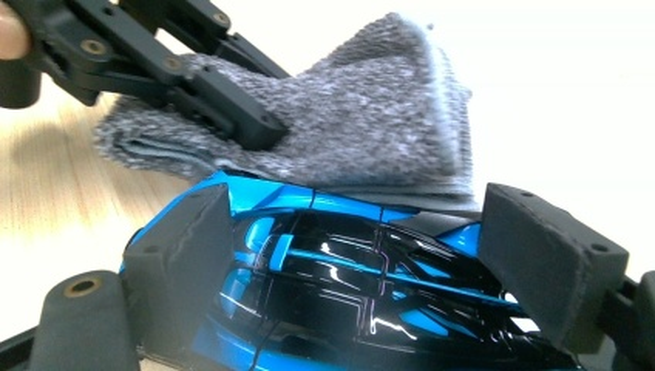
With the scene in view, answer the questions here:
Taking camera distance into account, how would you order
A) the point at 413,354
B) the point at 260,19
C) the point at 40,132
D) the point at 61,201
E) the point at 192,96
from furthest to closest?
the point at 260,19
the point at 40,132
the point at 61,201
the point at 192,96
the point at 413,354

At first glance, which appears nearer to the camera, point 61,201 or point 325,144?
point 325,144

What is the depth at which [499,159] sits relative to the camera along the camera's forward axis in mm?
154

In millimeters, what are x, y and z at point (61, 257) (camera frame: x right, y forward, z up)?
(-111, 139, -30)

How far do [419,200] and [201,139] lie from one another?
8.3cm

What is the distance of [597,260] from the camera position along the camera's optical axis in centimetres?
5.7

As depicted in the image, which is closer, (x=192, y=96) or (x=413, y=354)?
(x=413, y=354)

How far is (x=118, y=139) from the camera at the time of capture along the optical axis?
4.98 inches

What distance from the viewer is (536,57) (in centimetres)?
19.9

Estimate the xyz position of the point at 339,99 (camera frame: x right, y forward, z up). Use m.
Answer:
(0.005, 0.128, 0.032)

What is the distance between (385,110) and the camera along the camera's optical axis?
11.8 centimetres

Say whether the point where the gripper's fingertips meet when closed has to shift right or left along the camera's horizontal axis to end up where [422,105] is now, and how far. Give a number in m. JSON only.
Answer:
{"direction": "right", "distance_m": 0.023}

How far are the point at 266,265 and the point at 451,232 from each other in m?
0.05

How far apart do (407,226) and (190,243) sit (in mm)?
57

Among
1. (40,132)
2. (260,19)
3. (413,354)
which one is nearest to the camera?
(413,354)

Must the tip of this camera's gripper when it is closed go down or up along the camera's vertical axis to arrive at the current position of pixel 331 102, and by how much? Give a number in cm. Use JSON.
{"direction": "up", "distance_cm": 3.8}

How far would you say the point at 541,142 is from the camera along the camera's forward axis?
15.8 centimetres

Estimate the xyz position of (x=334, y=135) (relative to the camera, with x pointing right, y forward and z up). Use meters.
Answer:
(0.003, 0.124, 0.018)

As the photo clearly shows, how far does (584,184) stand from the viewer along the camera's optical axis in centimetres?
14.3

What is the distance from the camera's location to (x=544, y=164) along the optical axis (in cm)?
15.1

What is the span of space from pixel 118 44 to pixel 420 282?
0.12m

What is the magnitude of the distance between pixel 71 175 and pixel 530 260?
198mm

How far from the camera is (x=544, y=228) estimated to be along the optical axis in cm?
6.6

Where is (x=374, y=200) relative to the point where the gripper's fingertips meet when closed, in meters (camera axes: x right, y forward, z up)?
(0.008, 0.003, 0.001)

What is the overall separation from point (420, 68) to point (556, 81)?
117mm

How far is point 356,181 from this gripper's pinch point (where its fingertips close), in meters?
0.008

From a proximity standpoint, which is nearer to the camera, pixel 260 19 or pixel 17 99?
pixel 17 99
